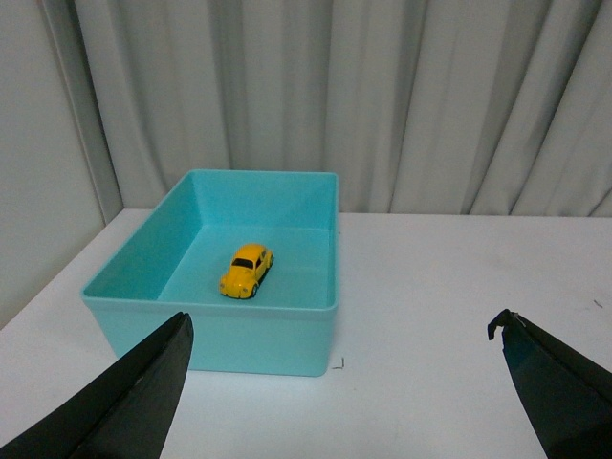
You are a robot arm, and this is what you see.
(1) The yellow beetle toy width?
Solution: around 1.6 inches
(2) What's the real length of the yellow beetle toy, longest dimension?
Solution: around 3.1 inches
(3) For the log: distance between the yellow beetle toy at [247, 271] and the plain wall panel at [38, 163]?
Solution: around 12.5 inches
